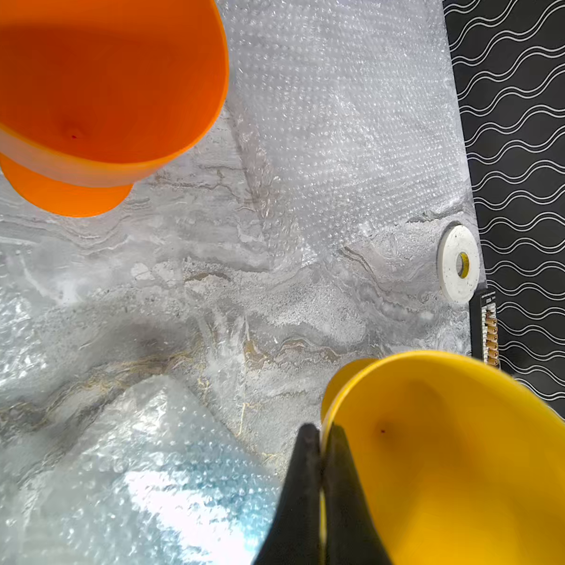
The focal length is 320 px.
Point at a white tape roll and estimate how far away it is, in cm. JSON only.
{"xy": [457, 252], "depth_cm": 52.5}
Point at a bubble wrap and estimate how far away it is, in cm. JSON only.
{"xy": [341, 100], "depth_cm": 36.4}
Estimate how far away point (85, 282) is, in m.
0.22
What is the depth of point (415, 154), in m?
0.45
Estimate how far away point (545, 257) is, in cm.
56.9
